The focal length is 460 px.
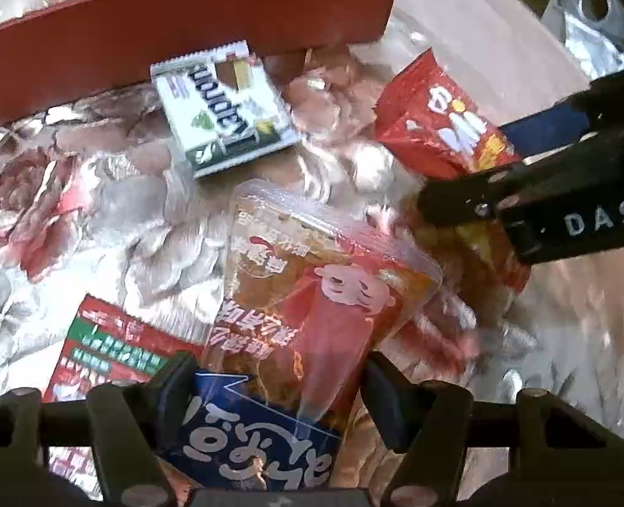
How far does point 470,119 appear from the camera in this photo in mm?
201

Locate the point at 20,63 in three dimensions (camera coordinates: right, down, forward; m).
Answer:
(-0.153, -0.102, 0.192)

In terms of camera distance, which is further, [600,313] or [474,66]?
[474,66]

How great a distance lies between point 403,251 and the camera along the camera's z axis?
16.8 cm

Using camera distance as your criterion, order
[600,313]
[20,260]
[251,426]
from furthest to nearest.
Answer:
1. [600,313]
2. [20,260]
3. [251,426]

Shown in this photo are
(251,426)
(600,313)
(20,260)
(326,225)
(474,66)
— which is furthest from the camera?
(474,66)

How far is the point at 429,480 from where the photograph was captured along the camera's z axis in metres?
0.065

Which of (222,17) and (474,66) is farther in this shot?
(474,66)

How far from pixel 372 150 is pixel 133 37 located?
0.468ft

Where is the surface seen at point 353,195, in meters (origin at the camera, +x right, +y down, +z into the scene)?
(0.021, -0.029, 0.226)

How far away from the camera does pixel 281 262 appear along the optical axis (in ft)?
0.514

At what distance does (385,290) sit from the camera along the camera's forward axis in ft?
0.518

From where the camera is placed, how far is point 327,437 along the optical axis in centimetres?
13.4

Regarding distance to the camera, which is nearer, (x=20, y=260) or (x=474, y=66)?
(x=20, y=260)

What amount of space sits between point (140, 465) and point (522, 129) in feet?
0.663

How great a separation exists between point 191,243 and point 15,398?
13.2 cm

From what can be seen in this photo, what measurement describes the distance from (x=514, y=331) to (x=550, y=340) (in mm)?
23

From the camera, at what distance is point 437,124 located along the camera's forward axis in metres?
0.190

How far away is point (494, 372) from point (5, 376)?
22.9cm

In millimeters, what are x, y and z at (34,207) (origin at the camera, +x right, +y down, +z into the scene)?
(-142, -24, 204)

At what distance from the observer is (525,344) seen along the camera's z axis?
0.686ft

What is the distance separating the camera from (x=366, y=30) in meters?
0.263

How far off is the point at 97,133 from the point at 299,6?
13.3cm
